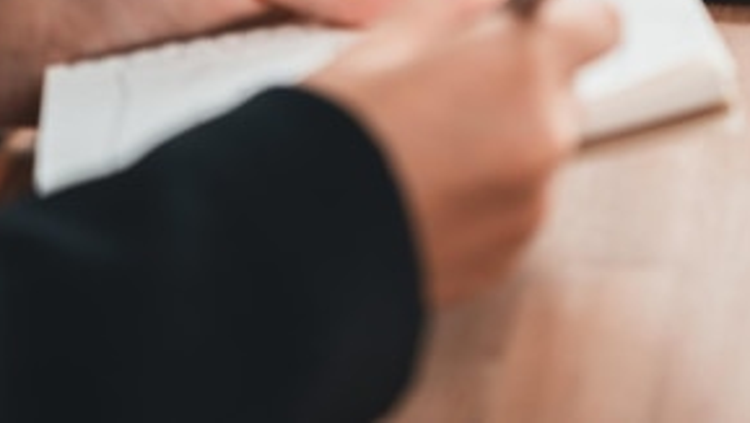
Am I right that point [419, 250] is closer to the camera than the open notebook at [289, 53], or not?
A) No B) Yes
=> B) Yes
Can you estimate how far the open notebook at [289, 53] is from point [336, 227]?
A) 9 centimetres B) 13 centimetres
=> B) 13 centimetres
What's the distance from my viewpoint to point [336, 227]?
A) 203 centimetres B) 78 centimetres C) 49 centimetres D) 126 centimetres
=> B) 78 centimetres
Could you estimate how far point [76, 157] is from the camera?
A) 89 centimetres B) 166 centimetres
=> A) 89 centimetres
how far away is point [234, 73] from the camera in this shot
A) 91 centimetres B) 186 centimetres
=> A) 91 centimetres
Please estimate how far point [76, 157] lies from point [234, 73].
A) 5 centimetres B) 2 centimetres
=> A) 5 centimetres
